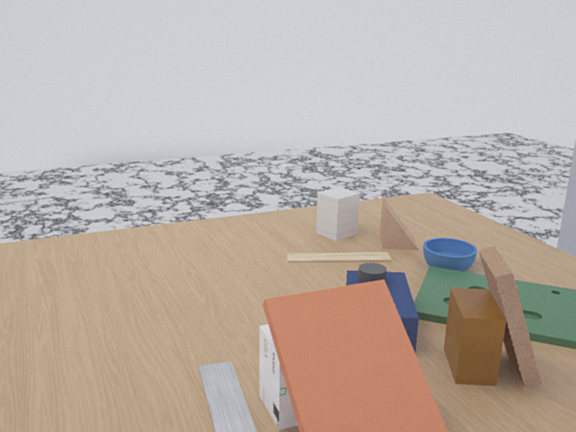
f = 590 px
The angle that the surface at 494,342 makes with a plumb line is 0°.
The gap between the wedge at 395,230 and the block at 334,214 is 3.8 centimetres.
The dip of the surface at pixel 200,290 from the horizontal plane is 0°.
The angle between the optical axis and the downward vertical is 71°.
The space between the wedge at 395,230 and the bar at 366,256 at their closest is 2.2 centimetres.
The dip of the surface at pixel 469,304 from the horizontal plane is 0°.
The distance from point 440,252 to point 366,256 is 11.6 centimetres.
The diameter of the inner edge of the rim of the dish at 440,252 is 7.1 centimetres.
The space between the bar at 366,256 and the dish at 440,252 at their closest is 4.8 centimetres.
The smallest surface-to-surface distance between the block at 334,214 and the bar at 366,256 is 5.6 centimetres.
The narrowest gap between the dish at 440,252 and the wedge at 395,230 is 2.8 centimetres.
